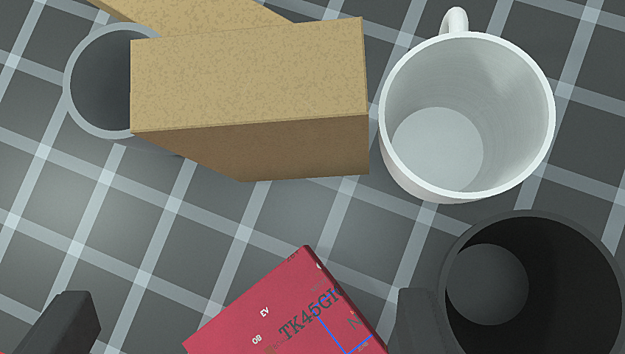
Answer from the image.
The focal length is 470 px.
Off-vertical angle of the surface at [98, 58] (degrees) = 1
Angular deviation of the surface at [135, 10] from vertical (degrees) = 90
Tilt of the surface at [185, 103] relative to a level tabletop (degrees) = 0
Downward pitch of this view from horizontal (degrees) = 80
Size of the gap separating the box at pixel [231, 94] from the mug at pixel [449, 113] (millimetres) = 5
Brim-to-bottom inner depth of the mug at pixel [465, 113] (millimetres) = 97
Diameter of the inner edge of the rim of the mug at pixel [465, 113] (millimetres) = 77
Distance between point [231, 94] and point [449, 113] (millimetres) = 193
